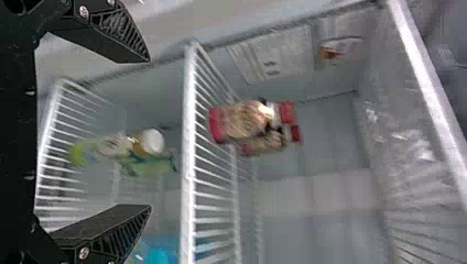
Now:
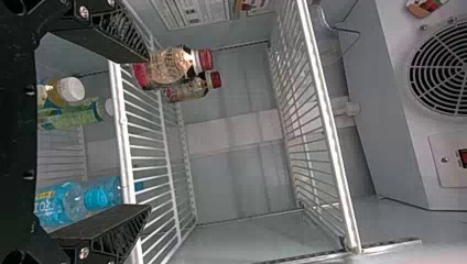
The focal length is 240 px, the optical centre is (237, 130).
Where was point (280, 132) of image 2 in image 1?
[374, 197]
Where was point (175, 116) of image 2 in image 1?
[249, 171]
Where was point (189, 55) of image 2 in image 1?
[266, 107]
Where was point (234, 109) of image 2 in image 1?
[315, 166]
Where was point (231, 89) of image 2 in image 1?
[313, 144]
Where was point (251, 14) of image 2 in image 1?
[336, 63]
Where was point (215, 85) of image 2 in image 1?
[294, 139]
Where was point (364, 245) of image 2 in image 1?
out of view
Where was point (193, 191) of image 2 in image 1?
[263, 257]
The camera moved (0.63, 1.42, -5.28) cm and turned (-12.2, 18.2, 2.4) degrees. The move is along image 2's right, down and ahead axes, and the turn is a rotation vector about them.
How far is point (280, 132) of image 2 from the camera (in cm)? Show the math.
Match in image 1: (374, 197)
Lens distortion: small
With the camera's turn undone = (374, 197) rotated by (12.2, -18.2, -2.4) degrees = (284, 136)
Parallax in x = 284 - 280 = 4 px, too small to triangulate
Depth by eye ≈ 65.2 cm
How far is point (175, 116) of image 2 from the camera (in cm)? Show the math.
Match in image 1: (249, 171)
Lens distortion: small
With the camera's turn undone = (249, 171) rotated by (12.2, -18.2, -2.4) degrees = (172, 121)
Parallax in y = 121 - 116 = 5 px, too small to triangulate
Depth by eye ≈ 66.1 cm
